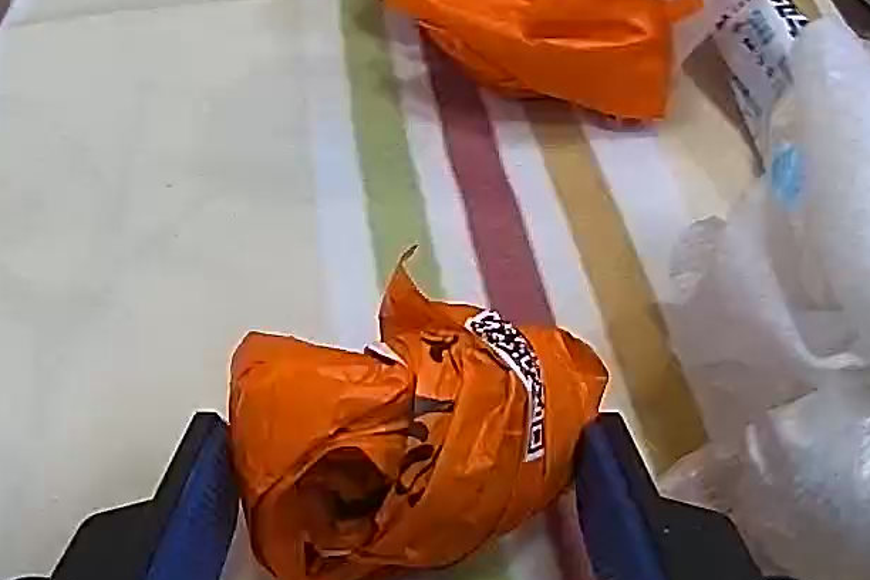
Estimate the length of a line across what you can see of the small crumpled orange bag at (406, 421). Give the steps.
Real size ≈ 4.9 cm
Edge pixels: (242, 506), (573, 335)
Size in the image = √((573 − 242)² + (506 − 335)²) = 373 px
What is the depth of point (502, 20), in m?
0.183
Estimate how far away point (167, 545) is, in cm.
8.8
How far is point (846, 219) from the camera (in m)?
0.108
